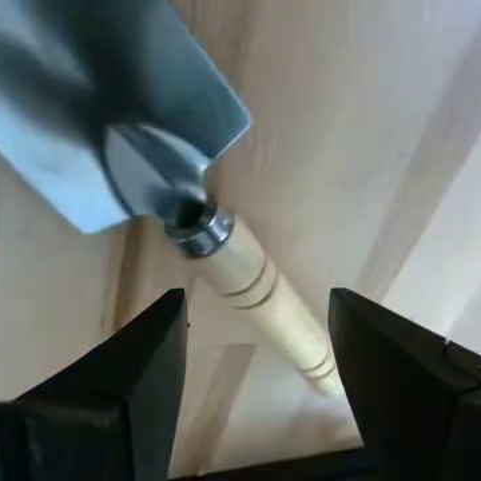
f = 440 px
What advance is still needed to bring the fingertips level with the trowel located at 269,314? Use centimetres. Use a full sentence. The forward distance from the fingertips along the tool axis to the trowel located at 269,314 is 2.0 cm.
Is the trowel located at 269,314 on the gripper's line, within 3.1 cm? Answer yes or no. Yes.
